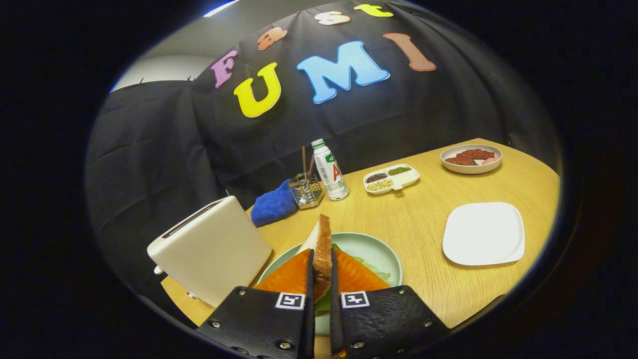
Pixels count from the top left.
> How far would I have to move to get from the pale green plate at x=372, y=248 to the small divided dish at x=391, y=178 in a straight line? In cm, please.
~29 centimetres
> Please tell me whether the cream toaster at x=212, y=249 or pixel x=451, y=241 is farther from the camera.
the cream toaster at x=212, y=249
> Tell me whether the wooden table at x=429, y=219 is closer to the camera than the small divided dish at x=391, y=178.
yes
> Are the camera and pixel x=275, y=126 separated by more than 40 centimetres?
yes
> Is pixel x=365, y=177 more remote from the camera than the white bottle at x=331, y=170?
yes
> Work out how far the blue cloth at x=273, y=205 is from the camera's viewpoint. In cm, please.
~51 centimetres
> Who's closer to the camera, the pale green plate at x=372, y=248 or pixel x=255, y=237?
the pale green plate at x=372, y=248
